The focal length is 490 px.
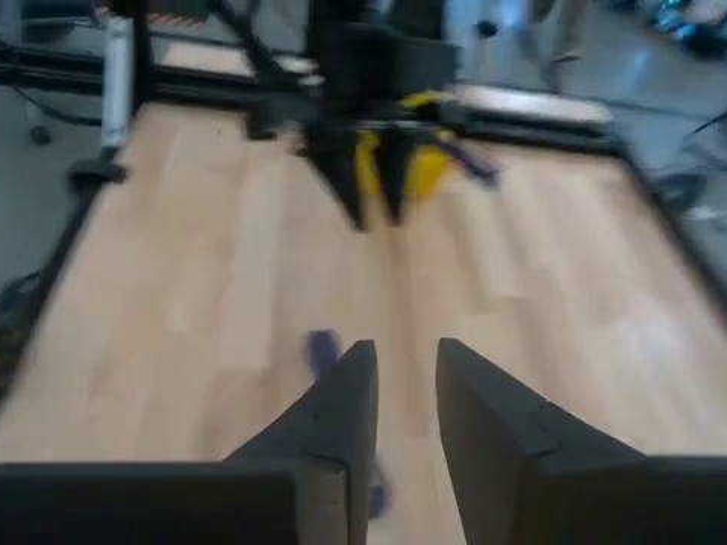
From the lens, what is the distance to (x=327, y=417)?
2.68 inches

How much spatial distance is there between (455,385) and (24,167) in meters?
2.14

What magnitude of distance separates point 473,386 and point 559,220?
627 mm

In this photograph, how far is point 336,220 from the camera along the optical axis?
22.62 inches

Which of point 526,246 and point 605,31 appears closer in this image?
point 526,246

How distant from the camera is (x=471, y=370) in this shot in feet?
0.29

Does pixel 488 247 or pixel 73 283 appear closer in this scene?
pixel 73 283

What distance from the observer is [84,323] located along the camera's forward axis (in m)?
0.43

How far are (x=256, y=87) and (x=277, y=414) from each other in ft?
1.67

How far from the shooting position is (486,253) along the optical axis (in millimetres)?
581

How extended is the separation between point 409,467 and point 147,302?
0.909 ft

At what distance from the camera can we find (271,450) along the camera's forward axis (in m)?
0.06

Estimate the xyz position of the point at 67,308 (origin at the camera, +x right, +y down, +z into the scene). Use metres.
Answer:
(-0.264, 0.032, 0.435)

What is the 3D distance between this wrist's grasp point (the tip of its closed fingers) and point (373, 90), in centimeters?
28.3

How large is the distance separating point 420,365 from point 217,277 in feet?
0.71

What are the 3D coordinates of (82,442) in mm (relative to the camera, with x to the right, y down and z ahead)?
(-208, 126, 360)

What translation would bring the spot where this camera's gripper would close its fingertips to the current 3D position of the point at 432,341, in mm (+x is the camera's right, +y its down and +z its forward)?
(57, 48, 371)

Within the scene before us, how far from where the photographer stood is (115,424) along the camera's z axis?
1.226 ft

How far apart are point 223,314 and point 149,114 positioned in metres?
0.35

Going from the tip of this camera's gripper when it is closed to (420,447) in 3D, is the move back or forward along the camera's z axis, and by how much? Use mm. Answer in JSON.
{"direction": "forward", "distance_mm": 295}

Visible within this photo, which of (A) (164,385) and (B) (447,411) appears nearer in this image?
(B) (447,411)

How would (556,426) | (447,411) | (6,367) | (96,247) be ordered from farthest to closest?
(96,247), (6,367), (447,411), (556,426)

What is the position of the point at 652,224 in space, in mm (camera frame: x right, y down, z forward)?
(404, -67, 682)

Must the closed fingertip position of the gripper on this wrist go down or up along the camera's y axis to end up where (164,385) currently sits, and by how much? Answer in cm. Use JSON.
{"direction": "down", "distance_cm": 7.3}

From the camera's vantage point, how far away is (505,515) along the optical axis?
2.78 inches

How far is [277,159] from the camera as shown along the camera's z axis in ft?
2.08

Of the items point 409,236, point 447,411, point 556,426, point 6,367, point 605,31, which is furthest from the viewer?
point 605,31
